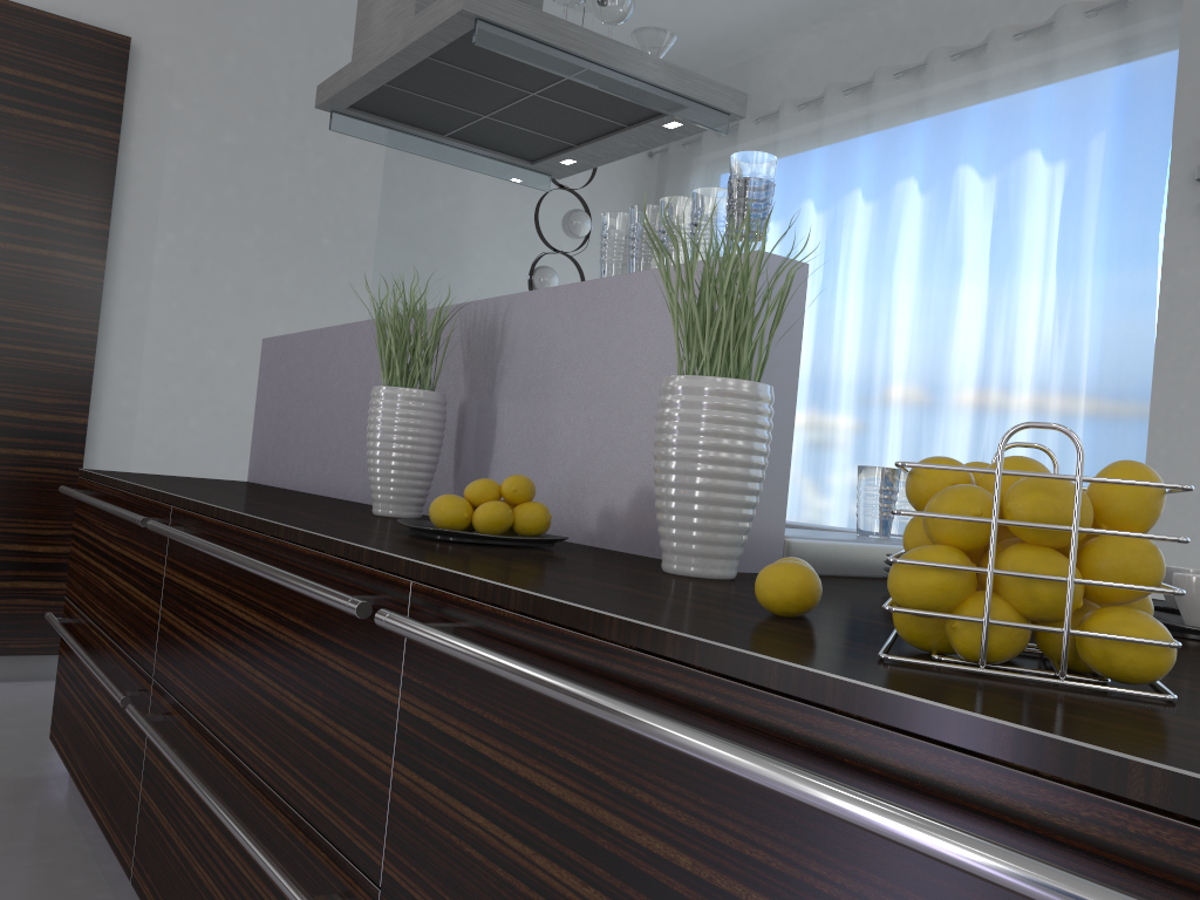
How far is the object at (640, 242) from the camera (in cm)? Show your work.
Opposite edges: (644, 204), (644, 270)
Actual size: about 11.0 cm
Size in the image = 270 - 204 = 66 px
Focal length: about 1040 px
Depth = focal length * actual size / size in the image = 1040 * 11.0 / 66 = 173.3 cm
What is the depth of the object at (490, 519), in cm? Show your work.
Opposite edges: (471, 518), (513, 518)
Actual size: about 6.1 cm
Size in the image = 513 - 471 = 42 px
Depth = focal length * actual size / size in the image = 1040 * 6.1 / 42 = 151.0 cm
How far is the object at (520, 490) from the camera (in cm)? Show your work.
Opposite edges: (500, 490), (535, 490)
Actual size: about 5.3 cm
Size in the image = 535 - 500 = 35 px
Depth = focal length * actual size / size in the image = 1040 * 5.3 / 35 = 157.5 cm
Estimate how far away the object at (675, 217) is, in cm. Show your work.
Opposite edges: (676, 195), (673, 260)
Actual size: about 10.4 cm
Size in the image = sqrt((676 - 673)^2 + (260 - 195)^2) = 65 px
Depth = focal length * actual size / size in the image = 1040 * 10.4 / 65 = 166.4 cm
